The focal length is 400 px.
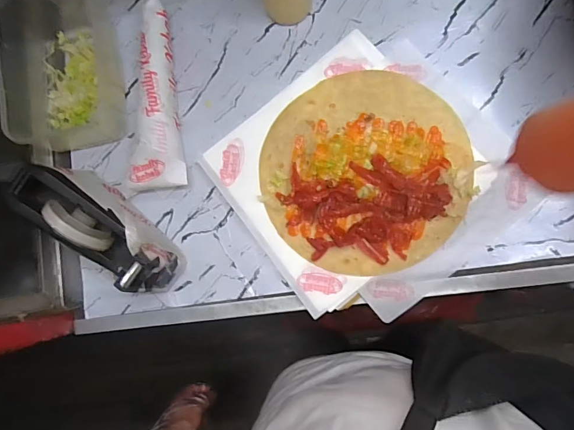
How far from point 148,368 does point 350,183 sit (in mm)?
1890

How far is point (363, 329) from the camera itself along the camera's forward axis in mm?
1466

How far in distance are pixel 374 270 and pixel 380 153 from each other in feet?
0.452

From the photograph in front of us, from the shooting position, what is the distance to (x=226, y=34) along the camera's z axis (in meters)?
0.535

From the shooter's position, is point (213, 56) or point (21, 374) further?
point (21, 374)

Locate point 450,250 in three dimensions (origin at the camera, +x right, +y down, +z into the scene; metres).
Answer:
(0.188, 0.041, 0.476)

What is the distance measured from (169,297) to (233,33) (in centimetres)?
36.5

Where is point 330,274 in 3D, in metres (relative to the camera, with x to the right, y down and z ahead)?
(0.051, 0.072, 0.486)

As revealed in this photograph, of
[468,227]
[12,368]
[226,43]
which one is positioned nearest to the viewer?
[468,227]

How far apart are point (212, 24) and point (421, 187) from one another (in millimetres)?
350

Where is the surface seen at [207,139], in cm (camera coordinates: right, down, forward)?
(-10.6, -10.0, 52.2)

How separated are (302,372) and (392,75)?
462 millimetres

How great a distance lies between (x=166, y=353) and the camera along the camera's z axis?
198.3 centimetres

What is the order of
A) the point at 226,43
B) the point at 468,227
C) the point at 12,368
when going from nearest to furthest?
the point at 468,227
the point at 226,43
the point at 12,368

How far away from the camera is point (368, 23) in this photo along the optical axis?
510 mm

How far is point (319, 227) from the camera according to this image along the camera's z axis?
1.605ft

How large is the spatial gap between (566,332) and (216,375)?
49.55 inches

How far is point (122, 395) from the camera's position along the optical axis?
1951mm

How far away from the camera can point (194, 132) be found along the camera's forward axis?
20.63 inches

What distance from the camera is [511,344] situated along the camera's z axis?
4.656 ft

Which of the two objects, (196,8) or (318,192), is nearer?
(318,192)

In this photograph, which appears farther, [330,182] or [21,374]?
[21,374]

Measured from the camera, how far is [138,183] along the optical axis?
0.500 m
